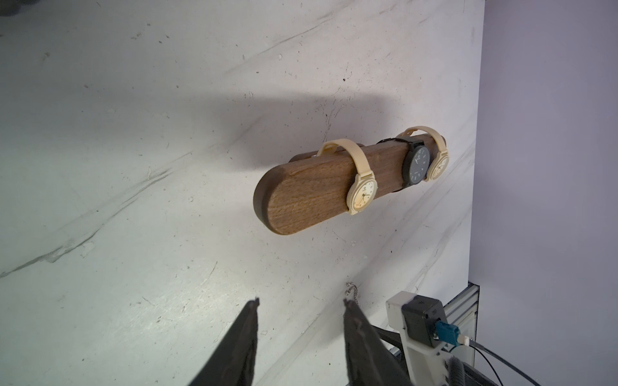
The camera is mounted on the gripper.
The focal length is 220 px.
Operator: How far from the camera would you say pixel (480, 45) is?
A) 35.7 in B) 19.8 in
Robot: B
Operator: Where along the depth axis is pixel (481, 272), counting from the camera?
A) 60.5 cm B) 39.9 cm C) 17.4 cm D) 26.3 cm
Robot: A
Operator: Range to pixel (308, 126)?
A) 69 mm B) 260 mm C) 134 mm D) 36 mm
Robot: B
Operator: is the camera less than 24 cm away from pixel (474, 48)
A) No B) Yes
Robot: A
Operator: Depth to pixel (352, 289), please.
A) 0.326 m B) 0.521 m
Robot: A
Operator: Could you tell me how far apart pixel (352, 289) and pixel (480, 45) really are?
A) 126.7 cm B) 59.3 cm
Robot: B
